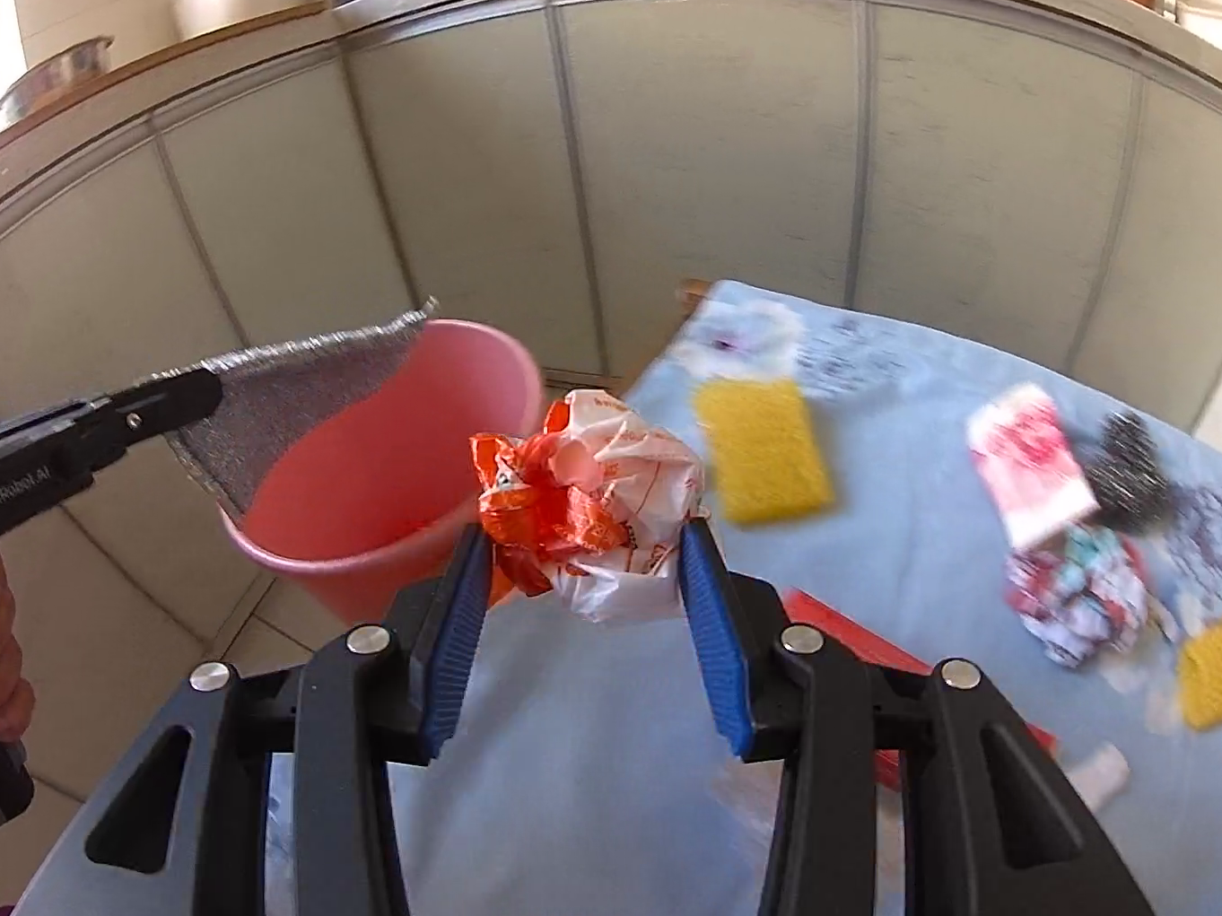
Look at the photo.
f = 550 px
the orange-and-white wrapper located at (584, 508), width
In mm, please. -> 49 millimetres
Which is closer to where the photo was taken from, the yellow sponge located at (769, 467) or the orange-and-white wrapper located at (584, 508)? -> the orange-and-white wrapper
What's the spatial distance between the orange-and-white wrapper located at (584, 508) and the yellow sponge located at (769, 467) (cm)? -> 16.4 centimetres
